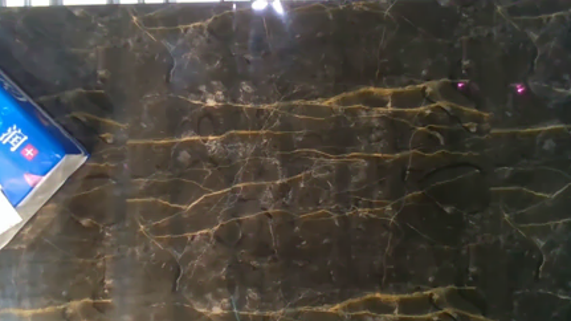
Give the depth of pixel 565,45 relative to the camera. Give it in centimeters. 42.8 cm.
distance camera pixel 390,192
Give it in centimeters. 42.5 cm.
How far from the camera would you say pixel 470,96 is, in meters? 0.427 m.
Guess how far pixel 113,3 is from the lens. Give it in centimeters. 42.8 cm.
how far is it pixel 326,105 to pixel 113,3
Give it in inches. 6.6 in.
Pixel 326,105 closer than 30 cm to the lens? No.
